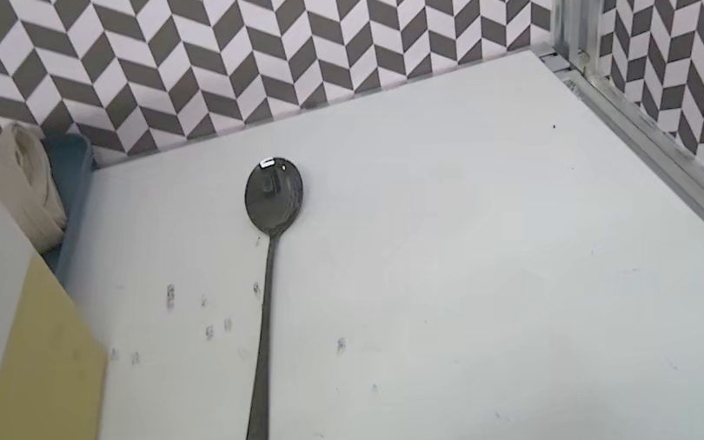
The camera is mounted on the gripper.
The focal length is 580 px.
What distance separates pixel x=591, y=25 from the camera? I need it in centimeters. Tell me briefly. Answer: Maybe 51.1 centimeters.
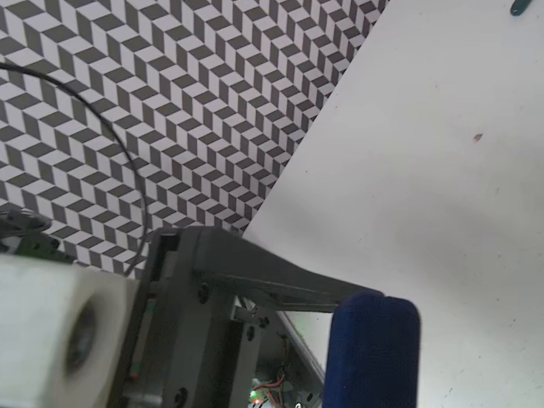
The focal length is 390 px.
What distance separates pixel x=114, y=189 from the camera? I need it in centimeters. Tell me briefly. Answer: Maybe 64.0 centimeters.
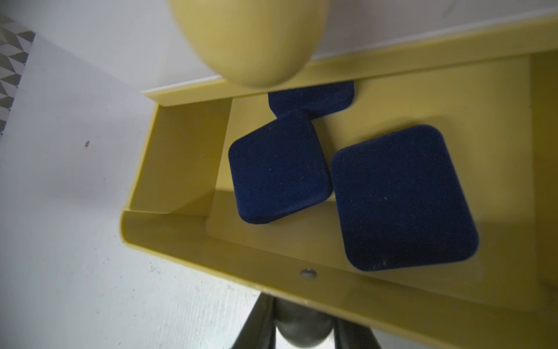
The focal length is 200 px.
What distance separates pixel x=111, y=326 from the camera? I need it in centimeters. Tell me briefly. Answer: Maybe 19.0 centimeters.
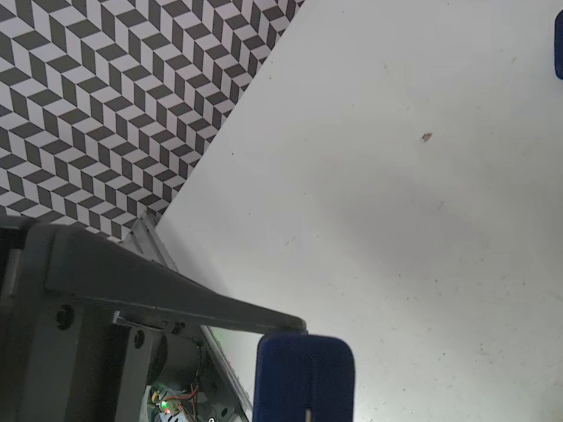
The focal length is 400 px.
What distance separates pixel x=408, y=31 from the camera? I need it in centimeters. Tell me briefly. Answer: Maybe 48.8 centimeters.
